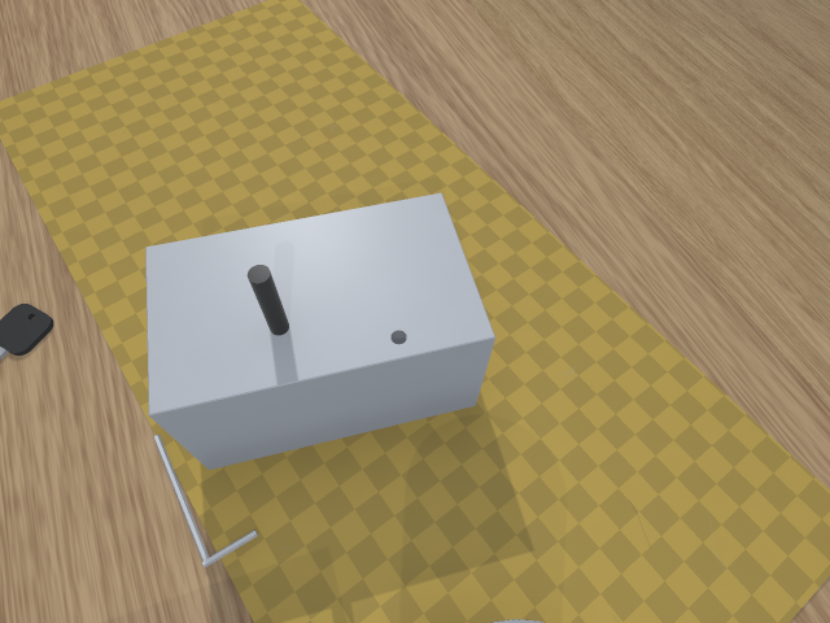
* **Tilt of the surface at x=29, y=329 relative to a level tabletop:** 0°
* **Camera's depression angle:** 59°
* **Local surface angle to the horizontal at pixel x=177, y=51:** 0°
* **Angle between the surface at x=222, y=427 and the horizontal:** 90°
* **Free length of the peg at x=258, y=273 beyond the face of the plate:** 0.039 m
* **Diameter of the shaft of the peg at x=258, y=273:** 0.008 m
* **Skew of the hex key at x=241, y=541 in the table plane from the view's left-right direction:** 58°
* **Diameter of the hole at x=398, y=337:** 0.007 m
